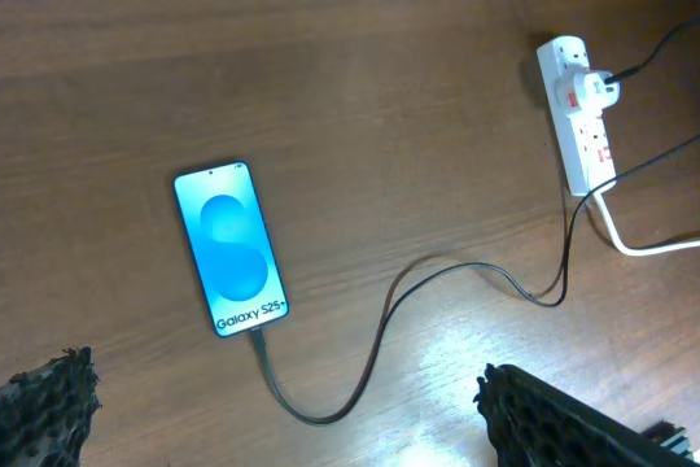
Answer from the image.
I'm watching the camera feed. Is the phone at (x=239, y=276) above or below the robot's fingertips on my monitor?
The phone at (x=239, y=276) appears above the robot's fingertips in the frame.
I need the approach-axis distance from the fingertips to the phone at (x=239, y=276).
274 mm more.
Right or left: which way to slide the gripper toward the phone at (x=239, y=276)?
It's left for the phone at (x=239, y=276).
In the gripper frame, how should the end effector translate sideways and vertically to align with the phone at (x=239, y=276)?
It's 54 mm to the left and 142 mm down in the gripper's frame.
